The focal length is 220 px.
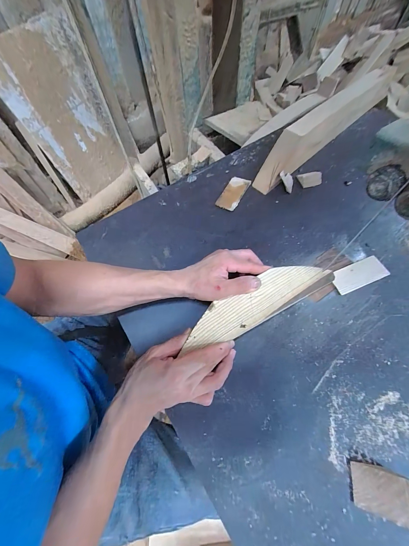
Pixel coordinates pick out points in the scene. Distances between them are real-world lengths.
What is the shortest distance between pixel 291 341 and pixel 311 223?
23.5 cm

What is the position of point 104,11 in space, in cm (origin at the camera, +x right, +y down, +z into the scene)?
(-54.1, -142.1, 122.3)

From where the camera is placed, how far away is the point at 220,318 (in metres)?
0.32

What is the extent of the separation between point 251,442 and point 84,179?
1474 mm

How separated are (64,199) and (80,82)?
1.975 ft

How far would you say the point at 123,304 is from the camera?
0.34 m

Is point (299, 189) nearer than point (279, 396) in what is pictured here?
No

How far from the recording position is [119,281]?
321mm

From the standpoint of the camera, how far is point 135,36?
1268 mm

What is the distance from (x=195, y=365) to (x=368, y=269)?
1.112 feet

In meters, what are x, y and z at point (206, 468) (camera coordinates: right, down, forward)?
(0.003, 0.243, 0.279)

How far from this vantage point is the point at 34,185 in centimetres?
120.9

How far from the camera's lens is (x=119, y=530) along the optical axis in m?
0.34

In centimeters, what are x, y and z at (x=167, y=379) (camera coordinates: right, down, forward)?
(-4.3, 12.3, 26.2)

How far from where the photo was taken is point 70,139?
3.928 ft

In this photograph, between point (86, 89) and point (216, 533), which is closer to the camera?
point (216, 533)

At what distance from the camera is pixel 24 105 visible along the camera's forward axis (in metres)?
1.03

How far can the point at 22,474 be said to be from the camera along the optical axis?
0.583 ft

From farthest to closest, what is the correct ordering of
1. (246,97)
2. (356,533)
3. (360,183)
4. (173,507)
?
1. (246,97)
2. (360,183)
3. (173,507)
4. (356,533)

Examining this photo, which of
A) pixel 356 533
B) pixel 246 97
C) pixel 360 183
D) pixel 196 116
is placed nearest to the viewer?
pixel 356 533

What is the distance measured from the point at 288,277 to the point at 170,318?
7.95 inches

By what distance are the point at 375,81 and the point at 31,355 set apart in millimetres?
828
